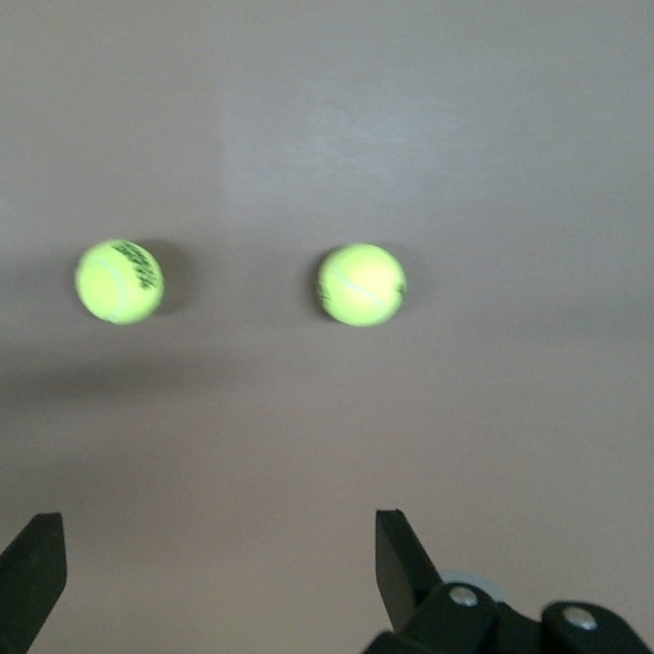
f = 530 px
How broad is the yellow-green tennis ball at [120, 279]? Report lengths in mm. Roughly is fine. Don't use digits.

sixty-nine millimetres

Estimate the distance between the camera and the yellow-green tennis ball at [120, 279]. Report lengths in mm. Roughly is fine. Don't use digits.

four hundred nine millimetres

